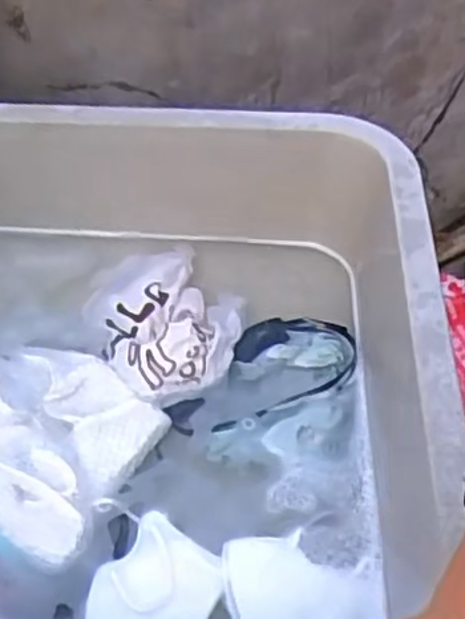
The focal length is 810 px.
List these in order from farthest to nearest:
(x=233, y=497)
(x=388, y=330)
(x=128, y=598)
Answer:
(x=388, y=330)
(x=233, y=497)
(x=128, y=598)

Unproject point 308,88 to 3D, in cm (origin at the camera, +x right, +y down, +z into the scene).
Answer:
(12.9, -37.6, 140.0)

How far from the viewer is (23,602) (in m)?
0.611

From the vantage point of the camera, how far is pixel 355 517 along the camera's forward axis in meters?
0.678

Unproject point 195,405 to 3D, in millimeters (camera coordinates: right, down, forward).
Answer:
(-34, 90, 755)

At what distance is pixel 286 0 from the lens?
1.275 metres

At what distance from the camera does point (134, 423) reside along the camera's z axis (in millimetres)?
734

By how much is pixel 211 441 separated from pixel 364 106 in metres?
0.982

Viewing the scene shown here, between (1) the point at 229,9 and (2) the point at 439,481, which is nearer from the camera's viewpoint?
(2) the point at 439,481

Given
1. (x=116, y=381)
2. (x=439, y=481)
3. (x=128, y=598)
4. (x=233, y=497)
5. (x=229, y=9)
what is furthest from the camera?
(x=229, y=9)

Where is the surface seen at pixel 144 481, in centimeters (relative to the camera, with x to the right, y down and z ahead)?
(-7.5, 14.7, 68.7)

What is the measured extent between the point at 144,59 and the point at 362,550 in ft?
2.520

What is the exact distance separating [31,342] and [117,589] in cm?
27.6

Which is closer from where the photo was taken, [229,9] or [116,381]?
[116,381]

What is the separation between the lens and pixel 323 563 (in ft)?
2.129

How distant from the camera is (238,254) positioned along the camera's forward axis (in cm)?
90.6

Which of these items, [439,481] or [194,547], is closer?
[439,481]

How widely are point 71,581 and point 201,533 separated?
112 millimetres

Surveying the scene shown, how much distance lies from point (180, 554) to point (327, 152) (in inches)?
15.87

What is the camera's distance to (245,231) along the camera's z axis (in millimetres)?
896

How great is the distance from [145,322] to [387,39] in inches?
36.28

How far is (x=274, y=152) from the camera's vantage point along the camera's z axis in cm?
80.5

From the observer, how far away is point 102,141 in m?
0.815
